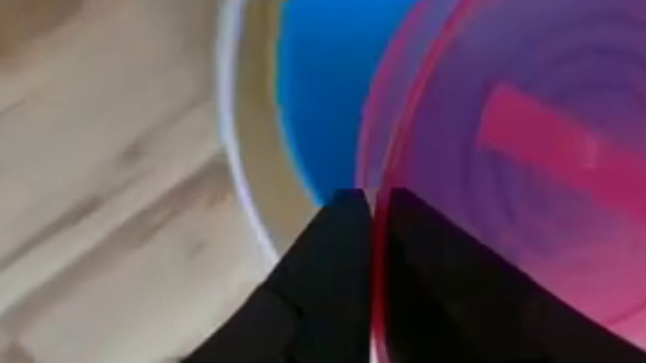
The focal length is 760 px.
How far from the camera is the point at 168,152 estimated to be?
0.722 ft

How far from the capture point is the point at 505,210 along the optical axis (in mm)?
150

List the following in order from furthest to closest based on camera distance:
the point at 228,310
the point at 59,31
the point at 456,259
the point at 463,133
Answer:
the point at 228,310 > the point at 59,31 > the point at 463,133 > the point at 456,259

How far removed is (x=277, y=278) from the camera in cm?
7.8

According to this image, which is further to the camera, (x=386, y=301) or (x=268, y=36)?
(x=268, y=36)

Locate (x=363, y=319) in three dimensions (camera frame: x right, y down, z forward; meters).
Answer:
(0.004, 0.012, 0.070)

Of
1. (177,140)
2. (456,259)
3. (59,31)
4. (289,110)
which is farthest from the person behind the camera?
(177,140)

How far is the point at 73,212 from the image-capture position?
215mm

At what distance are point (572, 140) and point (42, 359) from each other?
163 millimetres

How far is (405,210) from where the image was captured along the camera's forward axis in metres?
0.097

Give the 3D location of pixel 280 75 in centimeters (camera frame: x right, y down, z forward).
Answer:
(-0.9, -2.3, 16.2)

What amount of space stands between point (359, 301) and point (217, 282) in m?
0.172

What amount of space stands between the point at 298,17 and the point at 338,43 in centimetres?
1.1

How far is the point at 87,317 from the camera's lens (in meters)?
0.227

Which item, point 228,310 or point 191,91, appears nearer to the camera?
point 191,91

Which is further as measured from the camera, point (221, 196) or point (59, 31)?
point (221, 196)

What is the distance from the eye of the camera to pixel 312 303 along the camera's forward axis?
0.072m

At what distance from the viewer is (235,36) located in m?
0.156

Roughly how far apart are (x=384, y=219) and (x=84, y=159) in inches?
5.46

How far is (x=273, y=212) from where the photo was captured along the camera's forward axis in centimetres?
17.1

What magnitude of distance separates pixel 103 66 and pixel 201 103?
0.030 meters

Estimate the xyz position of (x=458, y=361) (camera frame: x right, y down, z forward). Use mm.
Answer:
(12, 16, 69)

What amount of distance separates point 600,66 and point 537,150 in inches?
0.80
